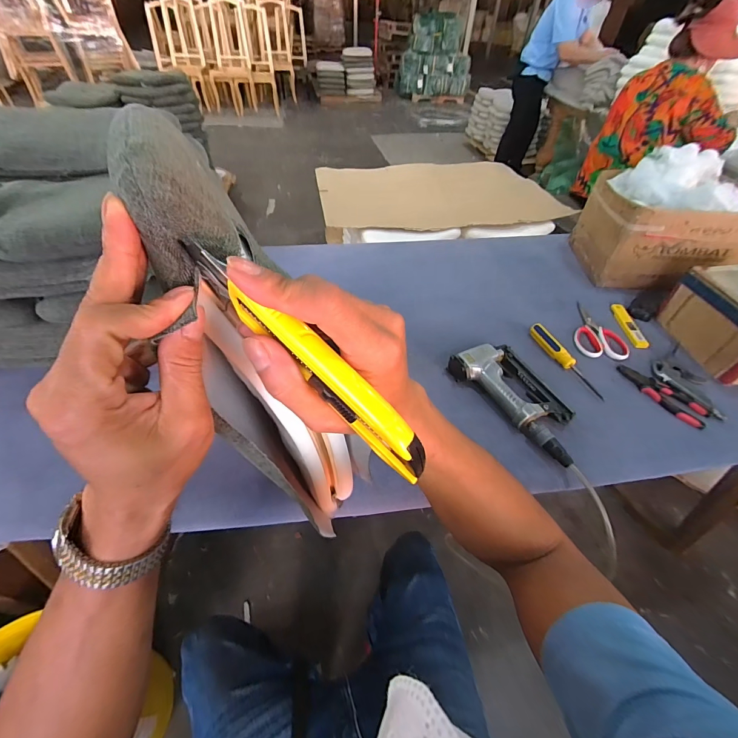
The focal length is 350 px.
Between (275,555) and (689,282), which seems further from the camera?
(275,555)

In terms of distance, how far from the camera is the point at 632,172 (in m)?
0.866

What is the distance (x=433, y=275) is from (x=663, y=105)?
1.728 meters

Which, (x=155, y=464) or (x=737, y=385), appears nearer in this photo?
(x=155, y=464)

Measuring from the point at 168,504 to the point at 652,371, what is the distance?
81.5 cm

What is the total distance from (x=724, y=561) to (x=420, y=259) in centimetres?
129.2

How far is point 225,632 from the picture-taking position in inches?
24.01

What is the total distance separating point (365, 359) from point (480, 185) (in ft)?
7.449

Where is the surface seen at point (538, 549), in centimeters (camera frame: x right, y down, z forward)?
(14.3, 15.2, 29.6)

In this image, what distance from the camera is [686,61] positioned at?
1689 millimetres

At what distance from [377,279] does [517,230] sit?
3.527 ft

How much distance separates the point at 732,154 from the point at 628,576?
231.5 centimetres

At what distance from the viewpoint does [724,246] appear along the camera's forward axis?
78.1 centimetres

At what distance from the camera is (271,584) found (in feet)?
3.525

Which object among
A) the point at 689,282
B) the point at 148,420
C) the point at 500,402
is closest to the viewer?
the point at 148,420

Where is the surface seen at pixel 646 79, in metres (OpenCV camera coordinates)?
(1.364, -1.424, 1.727)

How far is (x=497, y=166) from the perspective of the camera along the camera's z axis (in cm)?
198.3

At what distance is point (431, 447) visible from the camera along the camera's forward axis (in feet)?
0.835

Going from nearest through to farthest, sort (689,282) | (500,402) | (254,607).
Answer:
1. (500,402)
2. (689,282)
3. (254,607)

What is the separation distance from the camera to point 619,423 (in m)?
0.625

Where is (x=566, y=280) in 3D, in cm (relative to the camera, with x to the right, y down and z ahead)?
(49.8, -22.3, 88.6)

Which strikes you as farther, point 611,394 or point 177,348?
point 611,394

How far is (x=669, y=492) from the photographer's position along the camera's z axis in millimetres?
1177
